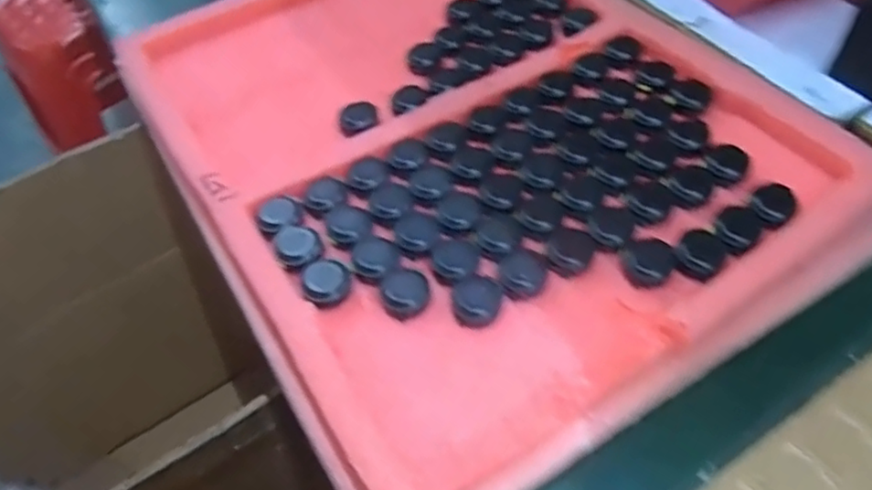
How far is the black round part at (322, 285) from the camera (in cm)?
37.6
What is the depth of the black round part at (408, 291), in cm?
37.1
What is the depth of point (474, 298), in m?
0.36
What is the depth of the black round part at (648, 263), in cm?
37.8
